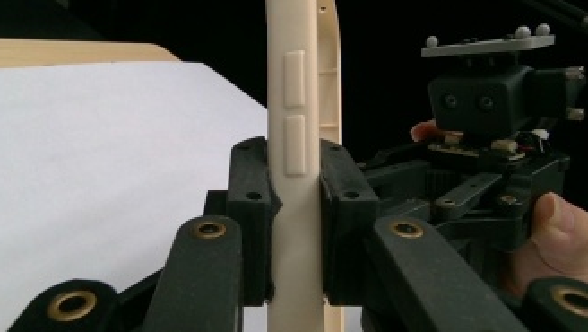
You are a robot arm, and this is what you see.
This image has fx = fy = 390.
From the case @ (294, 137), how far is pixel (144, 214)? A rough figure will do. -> 25 cm.
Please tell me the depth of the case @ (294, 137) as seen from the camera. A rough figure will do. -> 9 cm.
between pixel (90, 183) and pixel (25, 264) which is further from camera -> Pixel (90, 183).
